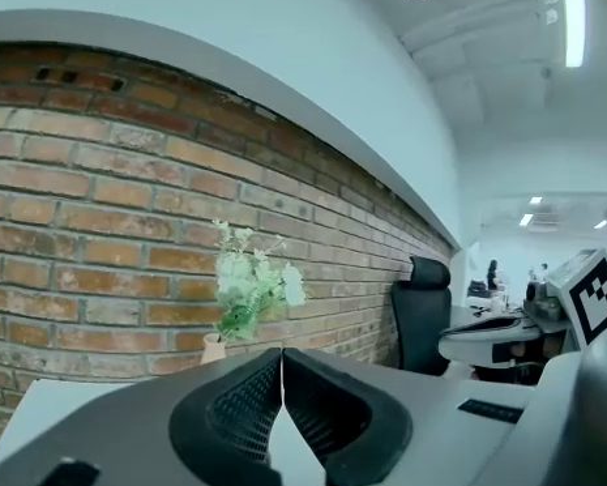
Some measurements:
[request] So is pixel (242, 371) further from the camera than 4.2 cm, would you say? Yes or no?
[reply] Yes
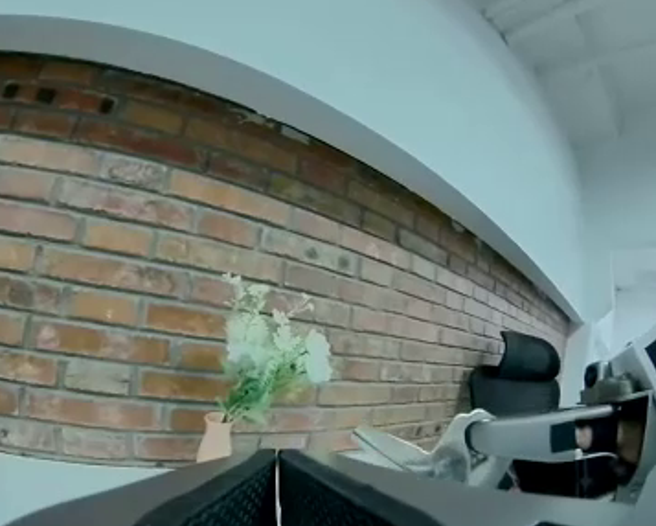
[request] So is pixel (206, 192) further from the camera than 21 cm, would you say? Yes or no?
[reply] Yes
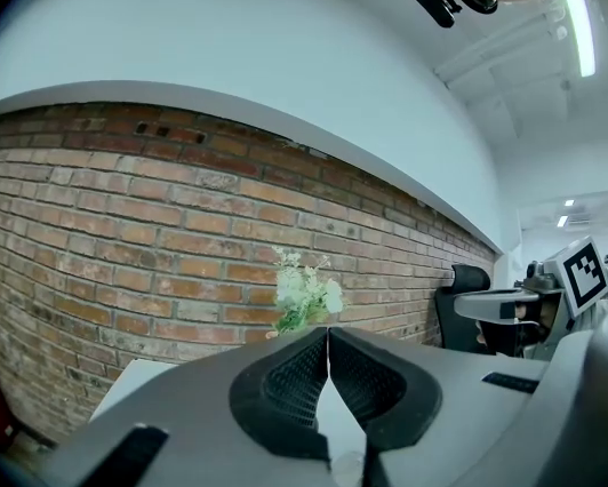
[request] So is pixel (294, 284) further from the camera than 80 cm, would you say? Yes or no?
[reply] No
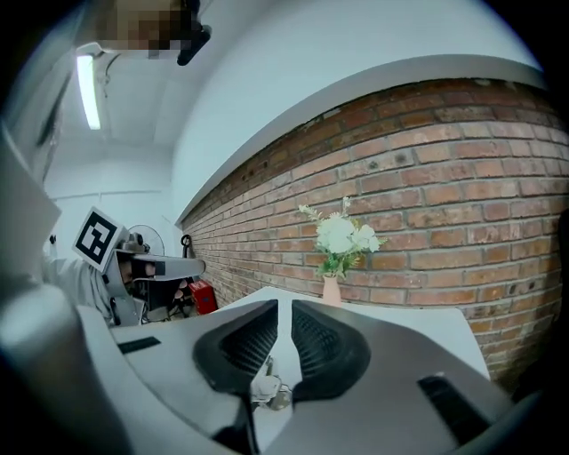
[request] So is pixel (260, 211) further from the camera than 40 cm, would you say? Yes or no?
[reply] Yes
